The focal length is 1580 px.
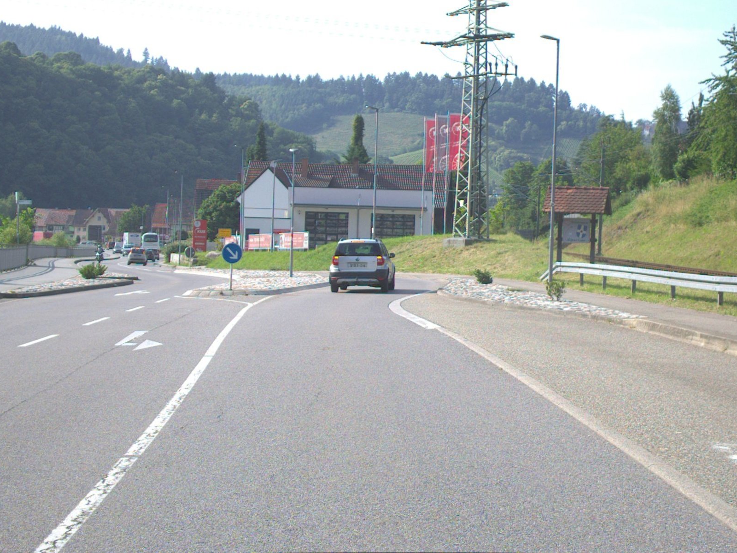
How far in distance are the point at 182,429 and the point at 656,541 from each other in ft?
17.5

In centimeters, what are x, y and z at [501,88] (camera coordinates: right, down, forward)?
(652, -912, 7695)

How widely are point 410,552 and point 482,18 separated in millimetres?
70827

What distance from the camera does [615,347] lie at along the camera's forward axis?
70.3ft

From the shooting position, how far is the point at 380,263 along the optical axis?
155ft

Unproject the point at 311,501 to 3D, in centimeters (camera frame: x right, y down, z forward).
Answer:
(-34, 131, 929)

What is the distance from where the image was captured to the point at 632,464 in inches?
420

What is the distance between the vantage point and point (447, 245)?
77.2 meters

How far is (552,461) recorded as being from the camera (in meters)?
10.9

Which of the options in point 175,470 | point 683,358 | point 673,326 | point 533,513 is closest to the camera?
point 533,513

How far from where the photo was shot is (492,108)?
7694 centimetres

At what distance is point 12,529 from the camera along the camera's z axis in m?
8.36

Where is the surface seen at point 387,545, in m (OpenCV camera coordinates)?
(0.09, 1.35, 7.96)

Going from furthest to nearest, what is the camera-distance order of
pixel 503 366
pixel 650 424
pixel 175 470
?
pixel 503 366 → pixel 650 424 → pixel 175 470

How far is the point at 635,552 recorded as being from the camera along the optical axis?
7.83 m

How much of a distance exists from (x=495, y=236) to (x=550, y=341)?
53233mm

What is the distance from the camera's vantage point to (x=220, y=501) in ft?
30.0

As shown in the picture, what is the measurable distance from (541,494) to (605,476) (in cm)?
84

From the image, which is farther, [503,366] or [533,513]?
[503,366]

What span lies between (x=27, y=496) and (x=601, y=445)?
14.3 ft

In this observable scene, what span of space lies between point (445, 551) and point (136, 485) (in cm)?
263

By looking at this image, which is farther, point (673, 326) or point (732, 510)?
point (673, 326)

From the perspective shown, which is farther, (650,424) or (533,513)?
(650,424)
